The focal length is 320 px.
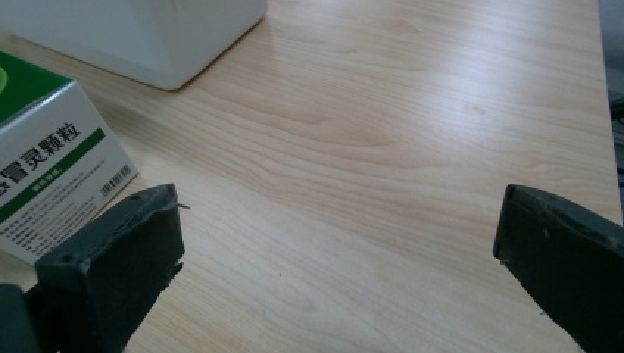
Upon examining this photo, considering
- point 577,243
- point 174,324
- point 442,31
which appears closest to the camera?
point 577,243

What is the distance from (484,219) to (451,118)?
0.09 meters

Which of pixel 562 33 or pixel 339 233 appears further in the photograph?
pixel 562 33

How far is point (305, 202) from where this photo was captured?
200 mm

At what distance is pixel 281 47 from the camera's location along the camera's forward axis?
0.994 feet

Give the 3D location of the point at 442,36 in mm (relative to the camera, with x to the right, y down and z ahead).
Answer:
(131, -141, 319)

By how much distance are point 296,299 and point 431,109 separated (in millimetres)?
179

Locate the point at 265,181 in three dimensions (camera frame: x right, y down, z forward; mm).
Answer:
(-30, 4, 209)

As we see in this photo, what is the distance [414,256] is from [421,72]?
176 millimetres

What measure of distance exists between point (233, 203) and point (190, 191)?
30mm

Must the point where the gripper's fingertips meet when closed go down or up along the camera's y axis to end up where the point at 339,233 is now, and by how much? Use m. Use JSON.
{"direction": "down", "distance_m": 0.027}

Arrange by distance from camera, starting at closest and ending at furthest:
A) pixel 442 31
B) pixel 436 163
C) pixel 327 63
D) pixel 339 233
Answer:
pixel 339 233 < pixel 436 163 < pixel 327 63 < pixel 442 31

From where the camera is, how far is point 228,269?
6.81 inches

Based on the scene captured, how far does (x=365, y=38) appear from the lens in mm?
314

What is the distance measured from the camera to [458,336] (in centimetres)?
15.4

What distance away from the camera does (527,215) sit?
0.08 m

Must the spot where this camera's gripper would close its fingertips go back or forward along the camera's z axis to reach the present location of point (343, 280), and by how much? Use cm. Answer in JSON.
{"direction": "forward", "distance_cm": 5.8}

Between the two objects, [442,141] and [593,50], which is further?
[593,50]

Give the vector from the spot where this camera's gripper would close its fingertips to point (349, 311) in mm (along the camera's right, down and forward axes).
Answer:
(10, 62, 49)

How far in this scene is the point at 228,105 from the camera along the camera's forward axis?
25.4cm

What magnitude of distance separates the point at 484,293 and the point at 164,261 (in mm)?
161

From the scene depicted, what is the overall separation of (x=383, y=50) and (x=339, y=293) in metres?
0.23

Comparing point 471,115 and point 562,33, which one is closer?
point 471,115

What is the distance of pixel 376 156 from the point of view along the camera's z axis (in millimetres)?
223

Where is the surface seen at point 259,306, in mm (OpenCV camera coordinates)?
(-26, 66, 162)

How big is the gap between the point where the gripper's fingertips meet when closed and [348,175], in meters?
0.10

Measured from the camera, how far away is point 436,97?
262 mm
